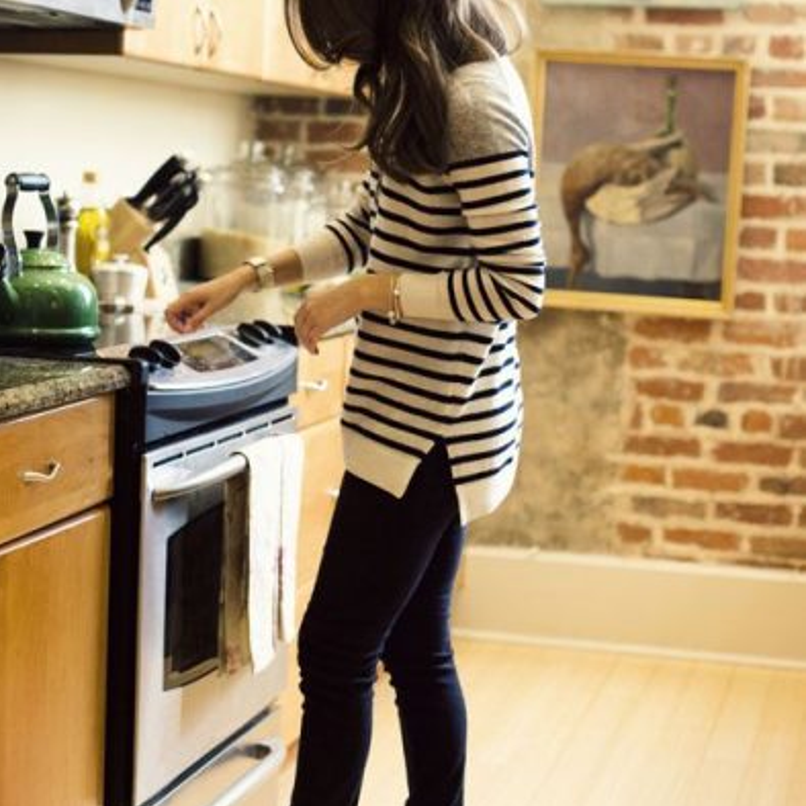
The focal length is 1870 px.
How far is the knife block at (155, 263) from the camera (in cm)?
359.6
